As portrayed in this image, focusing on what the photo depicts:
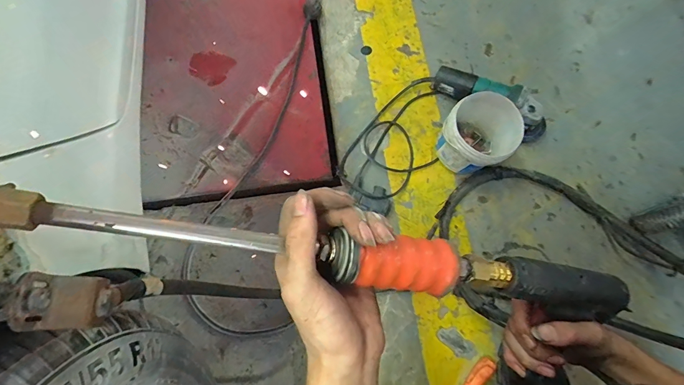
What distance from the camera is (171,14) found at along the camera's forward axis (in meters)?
0.928

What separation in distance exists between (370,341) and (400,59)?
2.523 ft

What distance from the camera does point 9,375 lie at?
0.854 feet

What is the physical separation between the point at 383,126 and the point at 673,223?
60.4 centimetres

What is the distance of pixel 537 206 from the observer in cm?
81.6

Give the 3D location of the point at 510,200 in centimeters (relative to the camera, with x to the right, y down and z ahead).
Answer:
(38.4, 1.9, 81.2)

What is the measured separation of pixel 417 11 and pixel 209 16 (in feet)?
1.787

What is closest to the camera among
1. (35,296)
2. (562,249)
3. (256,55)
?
(35,296)

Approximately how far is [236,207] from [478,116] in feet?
1.863

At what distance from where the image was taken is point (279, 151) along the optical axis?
32.45 inches

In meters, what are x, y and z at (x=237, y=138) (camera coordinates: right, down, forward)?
(-0.244, -0.125, 0.827)

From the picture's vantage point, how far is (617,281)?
389 mm

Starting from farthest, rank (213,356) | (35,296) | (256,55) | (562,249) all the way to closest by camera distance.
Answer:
1. (256,55)
2. (562,249)
3. (213,356)
4. (35,296)

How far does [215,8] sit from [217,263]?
668 mm

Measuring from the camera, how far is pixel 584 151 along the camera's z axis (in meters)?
0.877

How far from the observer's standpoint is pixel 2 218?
0.209m

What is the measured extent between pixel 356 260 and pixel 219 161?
2.055 ft

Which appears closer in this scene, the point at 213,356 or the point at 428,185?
the point at 213,356

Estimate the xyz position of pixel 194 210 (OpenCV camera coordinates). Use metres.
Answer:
(-0.321, 0.039, 0.776)

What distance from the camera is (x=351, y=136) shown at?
820mm

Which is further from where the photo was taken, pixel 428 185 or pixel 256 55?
pixel 256 55

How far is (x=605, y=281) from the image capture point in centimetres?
38.1

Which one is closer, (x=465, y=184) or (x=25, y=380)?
(x=25, y=380)
